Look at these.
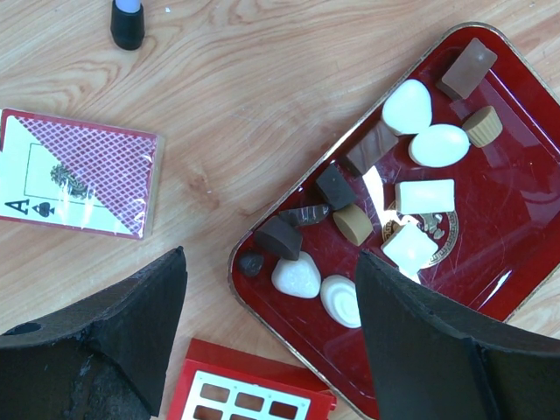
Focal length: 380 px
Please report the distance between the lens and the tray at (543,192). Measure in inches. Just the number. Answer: 10.7
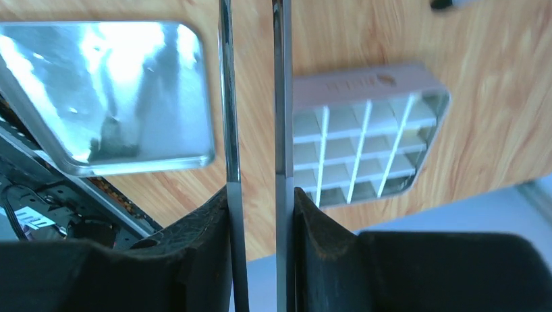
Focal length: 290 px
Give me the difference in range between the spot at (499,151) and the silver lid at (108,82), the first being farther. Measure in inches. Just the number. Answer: 7.6
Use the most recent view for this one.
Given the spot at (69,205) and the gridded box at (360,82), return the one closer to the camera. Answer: gridded box at (360,82)
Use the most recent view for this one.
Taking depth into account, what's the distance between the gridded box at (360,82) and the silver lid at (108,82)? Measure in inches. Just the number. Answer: 10.1
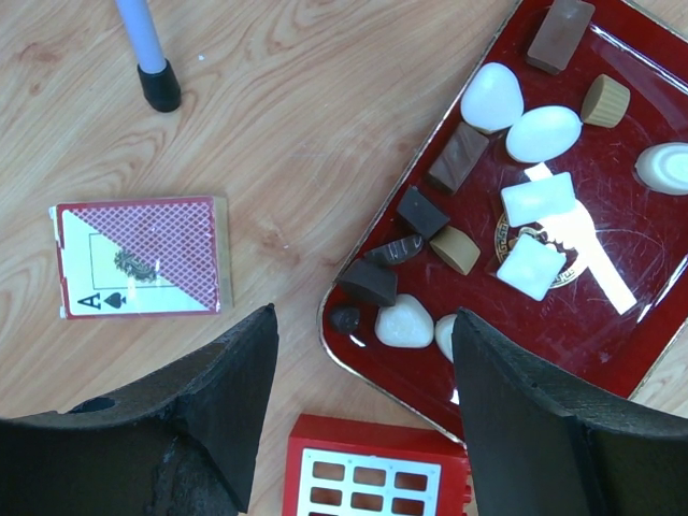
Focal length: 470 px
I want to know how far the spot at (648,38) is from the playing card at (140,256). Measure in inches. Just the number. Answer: 11.6
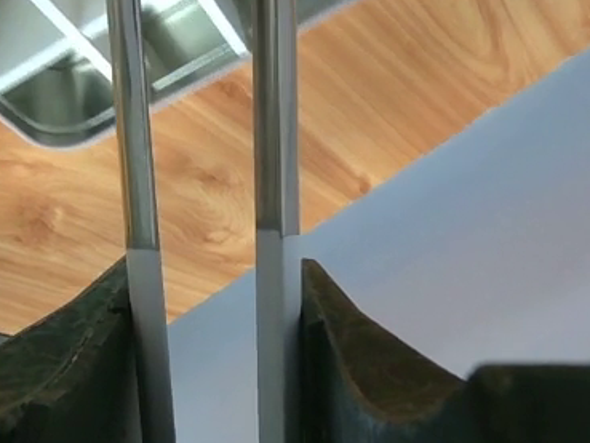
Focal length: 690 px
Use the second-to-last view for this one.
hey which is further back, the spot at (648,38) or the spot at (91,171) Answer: spot at (91,171)
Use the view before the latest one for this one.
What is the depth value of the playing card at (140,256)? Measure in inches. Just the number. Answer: 10.3
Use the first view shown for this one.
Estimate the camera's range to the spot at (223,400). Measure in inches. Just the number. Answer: 8.9
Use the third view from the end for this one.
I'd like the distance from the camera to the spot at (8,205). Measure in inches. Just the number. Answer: 14.5
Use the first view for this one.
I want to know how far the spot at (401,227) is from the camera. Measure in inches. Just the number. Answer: 9.8
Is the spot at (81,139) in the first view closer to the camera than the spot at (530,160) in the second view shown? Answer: Yes
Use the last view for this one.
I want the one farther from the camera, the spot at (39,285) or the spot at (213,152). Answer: spot at (39,285)
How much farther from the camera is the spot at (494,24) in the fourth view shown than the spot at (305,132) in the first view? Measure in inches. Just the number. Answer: 4.4
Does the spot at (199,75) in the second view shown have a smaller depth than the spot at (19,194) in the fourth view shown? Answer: Yes
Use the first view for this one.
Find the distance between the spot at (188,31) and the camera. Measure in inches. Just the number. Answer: 9.6
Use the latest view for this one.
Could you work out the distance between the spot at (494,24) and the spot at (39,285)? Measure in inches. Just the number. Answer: 12.6
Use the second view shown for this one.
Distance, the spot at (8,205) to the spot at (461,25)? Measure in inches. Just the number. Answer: 22.9
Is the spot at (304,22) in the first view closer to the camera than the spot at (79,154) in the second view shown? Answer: Yes
